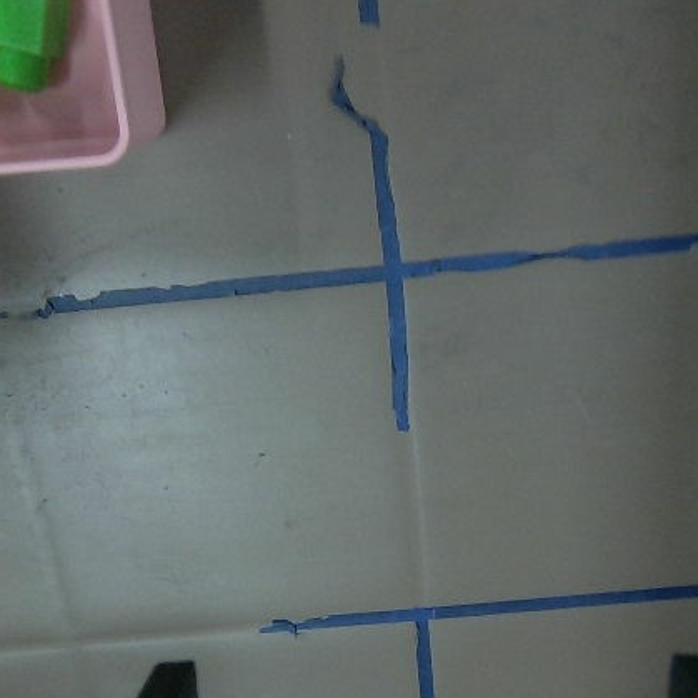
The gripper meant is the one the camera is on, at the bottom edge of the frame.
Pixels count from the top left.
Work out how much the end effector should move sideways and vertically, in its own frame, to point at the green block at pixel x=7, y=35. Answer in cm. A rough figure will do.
20 centimetres to the left, then 21 centimetres up

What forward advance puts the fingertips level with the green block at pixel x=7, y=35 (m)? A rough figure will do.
approx. 0.25 metres

